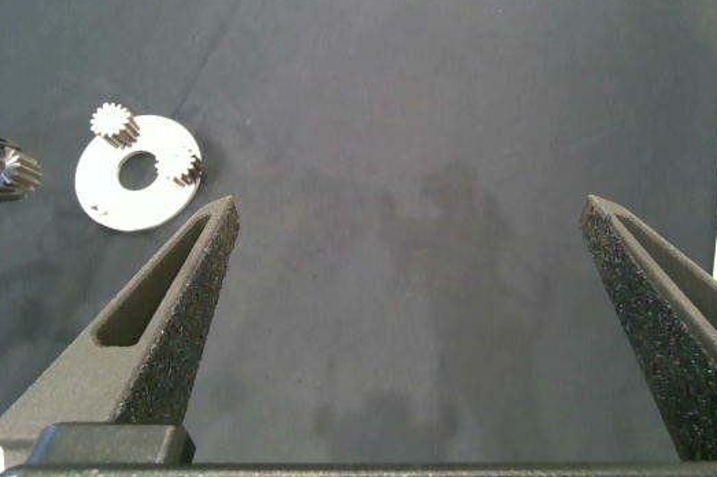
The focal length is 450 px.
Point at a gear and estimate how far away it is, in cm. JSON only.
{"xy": [113, 122], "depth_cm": 48.0}
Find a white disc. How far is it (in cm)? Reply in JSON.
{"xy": [122, 209], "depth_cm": 48.2}
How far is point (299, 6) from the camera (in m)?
0.571
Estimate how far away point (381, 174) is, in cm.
49.5
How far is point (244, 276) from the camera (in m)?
0.464
